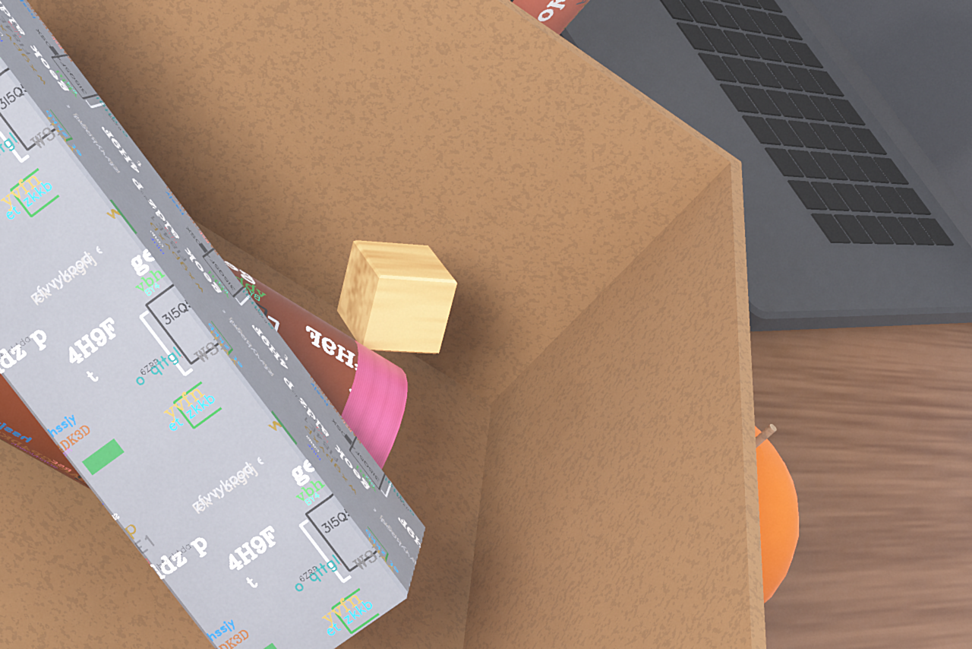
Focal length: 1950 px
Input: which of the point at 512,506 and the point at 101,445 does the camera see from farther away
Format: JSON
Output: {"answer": "point at 512,506"}
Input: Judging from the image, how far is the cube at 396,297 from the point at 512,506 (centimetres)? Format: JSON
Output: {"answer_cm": 9.1}
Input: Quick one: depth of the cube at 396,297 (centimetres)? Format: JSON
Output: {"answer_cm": 50.3}
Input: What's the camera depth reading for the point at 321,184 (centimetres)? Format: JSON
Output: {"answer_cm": 57.8}
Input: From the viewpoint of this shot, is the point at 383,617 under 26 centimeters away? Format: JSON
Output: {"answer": false}
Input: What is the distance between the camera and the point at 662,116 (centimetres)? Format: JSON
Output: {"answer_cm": 55.5}
